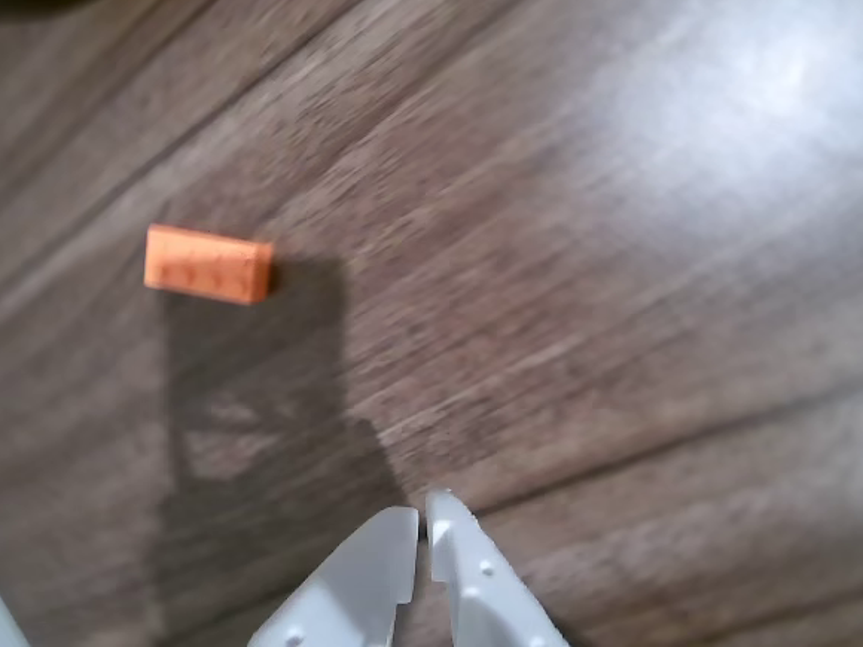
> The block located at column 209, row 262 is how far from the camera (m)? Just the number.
0.149
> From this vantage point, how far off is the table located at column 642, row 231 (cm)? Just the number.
12.9
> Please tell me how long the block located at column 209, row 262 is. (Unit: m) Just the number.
0.038
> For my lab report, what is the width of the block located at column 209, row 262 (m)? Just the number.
0.018
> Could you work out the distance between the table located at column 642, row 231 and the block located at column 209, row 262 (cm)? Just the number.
11.6
